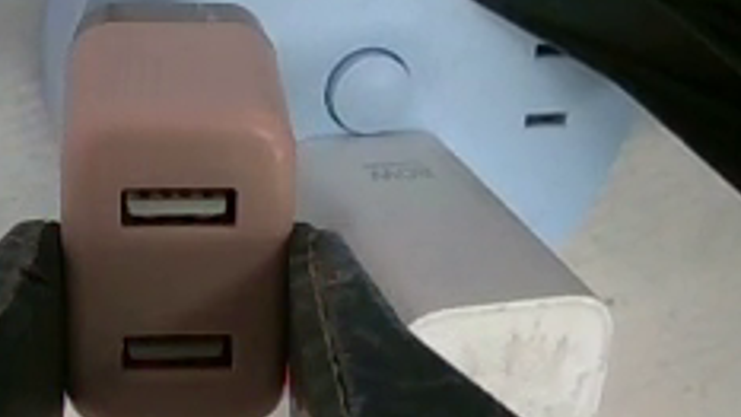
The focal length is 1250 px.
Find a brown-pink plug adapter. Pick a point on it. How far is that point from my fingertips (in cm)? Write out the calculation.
Where the fingertips would meet: pixel (182, 258), depth ~ 14.9 cm
Brown-pink plug adapter: pixel (176, 151), depth ~ 13.3 cm
Ahead = object depth - fingertip depth = 13.3 - 14.9 = -1.6 cm
Right of the fingertips ~ 0.0 cm
Down from the fingertips ~ -1.3 cm
Straight-line distance = sqrt(ahead**2 + right**2 + down**2) = sqrt((-1.6)**2 + 0.0**2 + (-1.3)**2) = 2.1 cm
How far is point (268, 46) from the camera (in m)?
0.15
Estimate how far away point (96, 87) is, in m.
0.14
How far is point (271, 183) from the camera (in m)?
0.14
